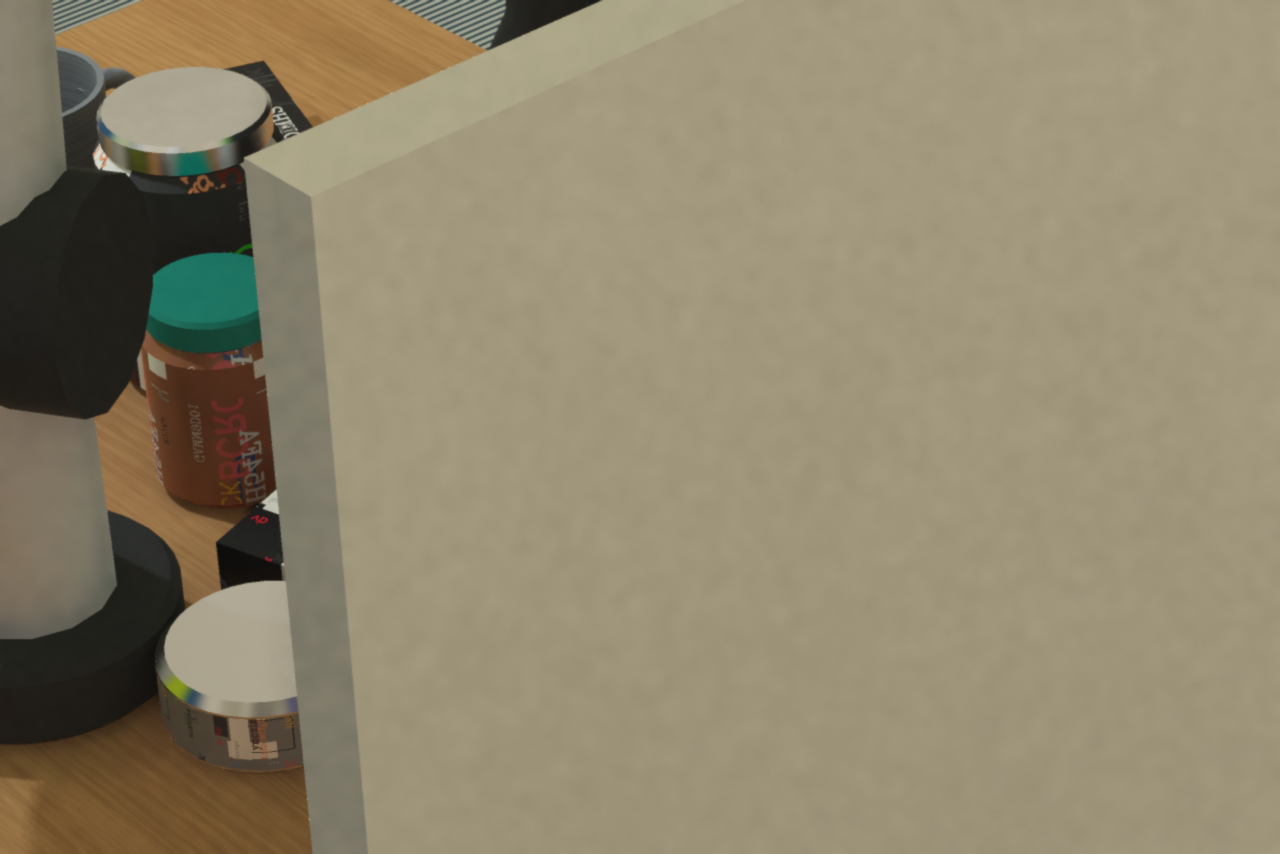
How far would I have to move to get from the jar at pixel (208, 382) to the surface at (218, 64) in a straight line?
1.4ft.
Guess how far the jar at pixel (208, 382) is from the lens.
4.7ft.
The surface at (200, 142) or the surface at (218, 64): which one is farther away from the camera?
The surface at (218, 64).
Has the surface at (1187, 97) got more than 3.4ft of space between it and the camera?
No.
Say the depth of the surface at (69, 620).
4.4ft.
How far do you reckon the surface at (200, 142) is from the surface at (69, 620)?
0.8ft.
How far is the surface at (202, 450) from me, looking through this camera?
4.7ft.
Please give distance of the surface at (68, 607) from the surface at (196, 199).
0.7ft.
